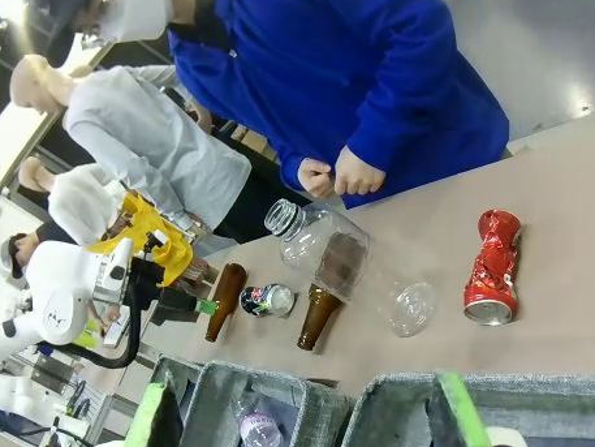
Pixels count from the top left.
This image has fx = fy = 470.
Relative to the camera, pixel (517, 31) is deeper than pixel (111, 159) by 1064 mm.
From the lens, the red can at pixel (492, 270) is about 463 mm away.
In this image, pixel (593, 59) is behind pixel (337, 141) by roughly 983 mm.
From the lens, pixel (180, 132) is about 1420 mm away.
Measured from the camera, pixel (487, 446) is 97 mm away.
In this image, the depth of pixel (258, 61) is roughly 702 mm.
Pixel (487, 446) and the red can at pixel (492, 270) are 399 mm apart.
